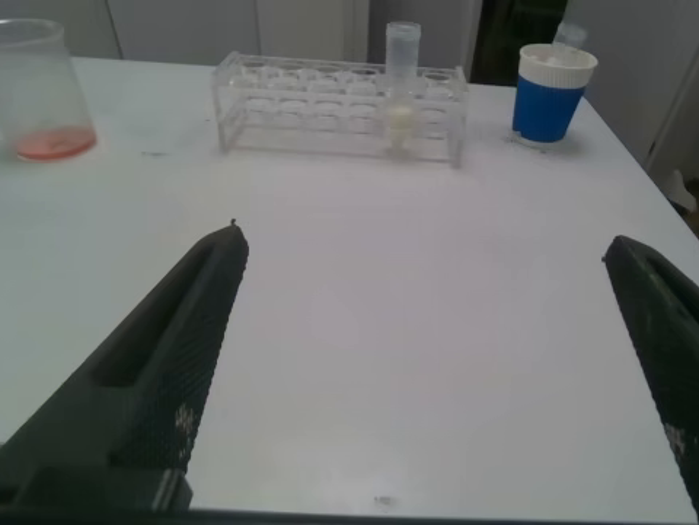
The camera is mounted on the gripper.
Depth-wise, of the point at (656, 327) and the point at (647, 47), the nearer is the point at (656, 327).
Depth-wise, of the point at (117, 126) and the point at (19, 255), the nearer is the point at (19, 255).
Depth-wise, of the point at (446, 479) and the point at (284, 299), the nearer is the point at (446, 479).
The point at (57, 181) lies at roughly 0.435 m from the camera.
